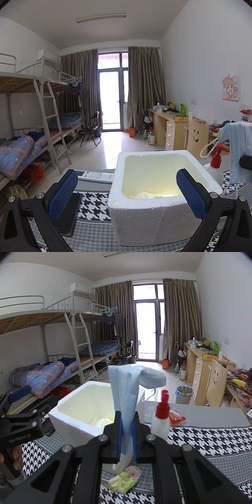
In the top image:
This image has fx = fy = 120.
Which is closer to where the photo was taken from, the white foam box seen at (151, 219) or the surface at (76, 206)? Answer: the white foam box seen at (151, 219)
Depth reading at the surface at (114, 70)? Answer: approximately 342.6 centimetres
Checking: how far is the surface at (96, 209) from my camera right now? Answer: approximately 26.7 centimetres
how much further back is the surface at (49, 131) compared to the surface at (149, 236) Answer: approximately 208.9 centimetres
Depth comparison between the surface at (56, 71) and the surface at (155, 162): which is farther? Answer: the surface at (56, 71)
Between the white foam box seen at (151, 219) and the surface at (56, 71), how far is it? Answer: approximately 408.8 centimetres
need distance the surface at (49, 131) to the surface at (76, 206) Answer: approximately 248.8 centimetres
